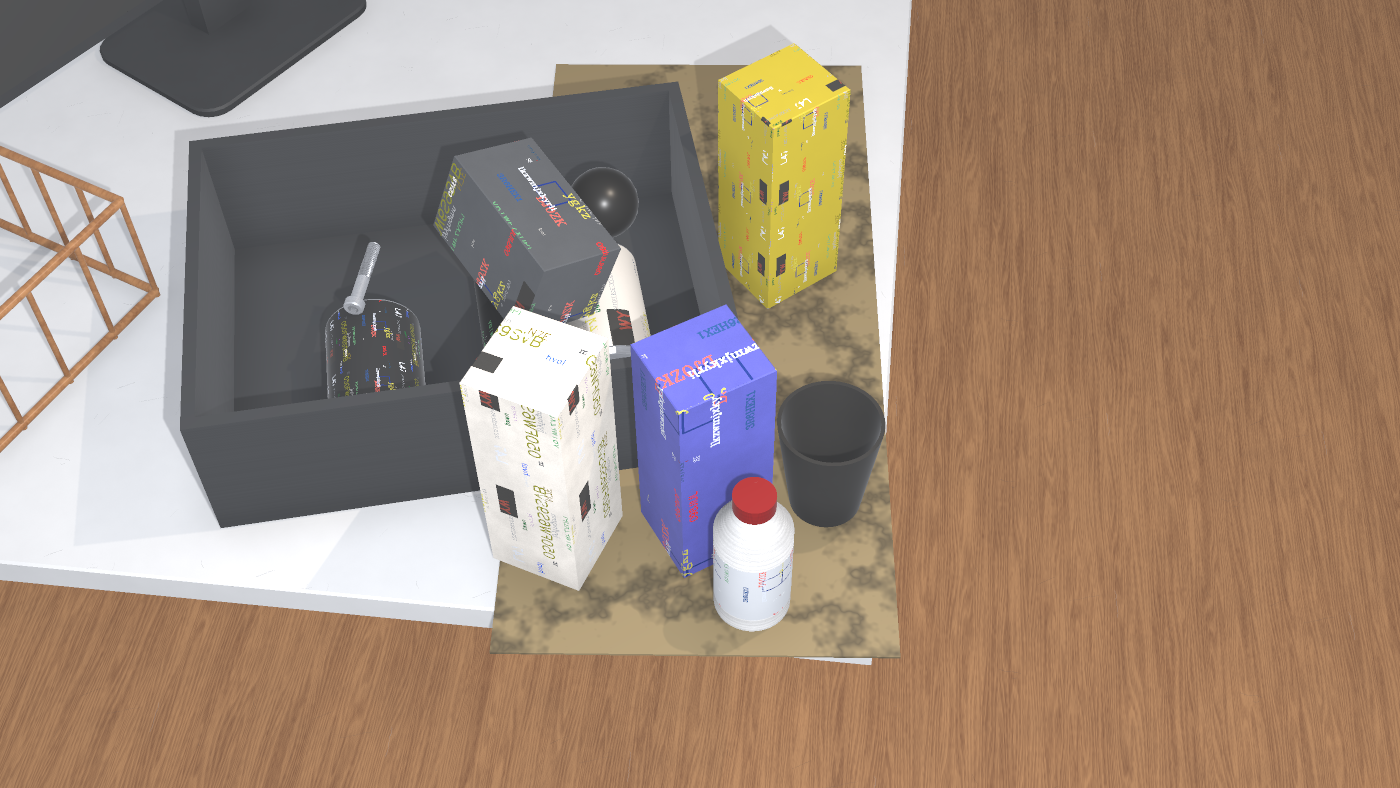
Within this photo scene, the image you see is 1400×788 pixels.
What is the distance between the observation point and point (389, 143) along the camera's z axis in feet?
4.438

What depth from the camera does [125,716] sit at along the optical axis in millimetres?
2029

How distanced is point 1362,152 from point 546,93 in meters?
1.637

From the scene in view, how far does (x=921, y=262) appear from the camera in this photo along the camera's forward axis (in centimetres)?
250.1

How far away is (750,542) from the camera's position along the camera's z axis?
43.27 inches

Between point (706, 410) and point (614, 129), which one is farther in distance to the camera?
point (614, 129)

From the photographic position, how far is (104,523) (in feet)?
4.069

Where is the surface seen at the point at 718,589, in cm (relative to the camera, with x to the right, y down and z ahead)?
(1.3, 13.7, 115.6)

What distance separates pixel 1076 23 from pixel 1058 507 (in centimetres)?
103.8

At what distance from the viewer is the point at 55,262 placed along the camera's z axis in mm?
1257

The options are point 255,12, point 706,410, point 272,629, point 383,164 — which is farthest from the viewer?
point 272,629

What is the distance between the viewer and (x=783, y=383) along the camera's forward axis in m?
1.317

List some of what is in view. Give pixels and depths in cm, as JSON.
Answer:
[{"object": "ball", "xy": [609, 198], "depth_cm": 128.2}, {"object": "box", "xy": [699, 427], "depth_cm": 107.4}]

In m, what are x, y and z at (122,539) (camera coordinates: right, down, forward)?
(-0.432, 0.109, 1.231)

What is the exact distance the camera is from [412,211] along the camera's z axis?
1415 mm

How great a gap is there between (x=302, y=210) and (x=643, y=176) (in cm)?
29.2

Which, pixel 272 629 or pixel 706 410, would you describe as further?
pixel 272 629

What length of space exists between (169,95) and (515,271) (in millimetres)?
527
